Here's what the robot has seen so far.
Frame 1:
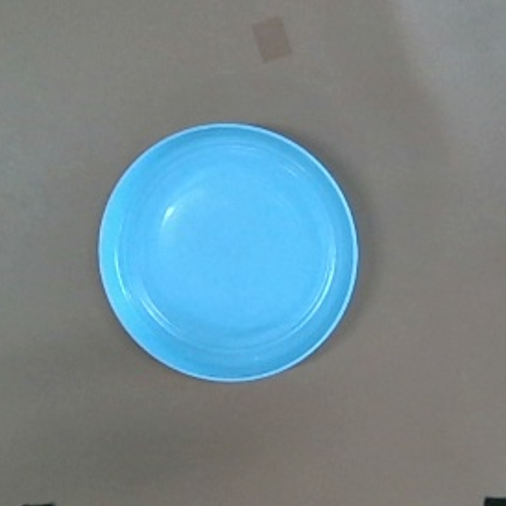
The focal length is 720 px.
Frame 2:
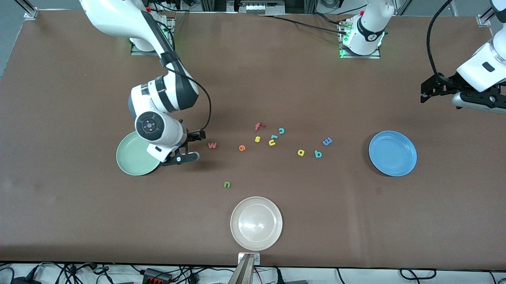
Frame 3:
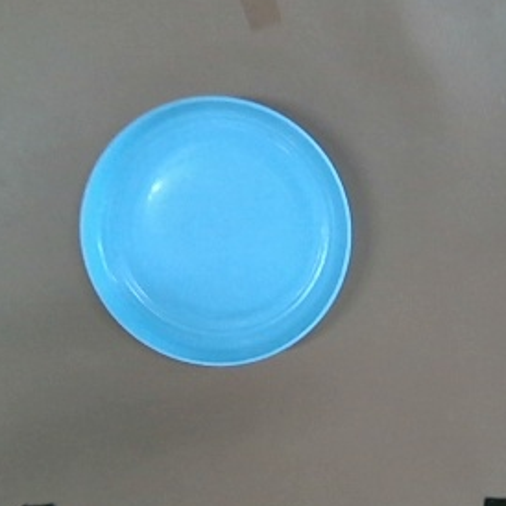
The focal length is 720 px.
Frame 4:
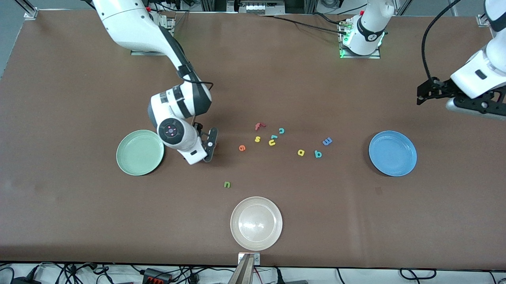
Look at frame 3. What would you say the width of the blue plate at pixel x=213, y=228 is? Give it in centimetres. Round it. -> 20 cm.
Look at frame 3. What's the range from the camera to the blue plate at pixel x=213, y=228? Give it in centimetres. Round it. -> 54 cm.
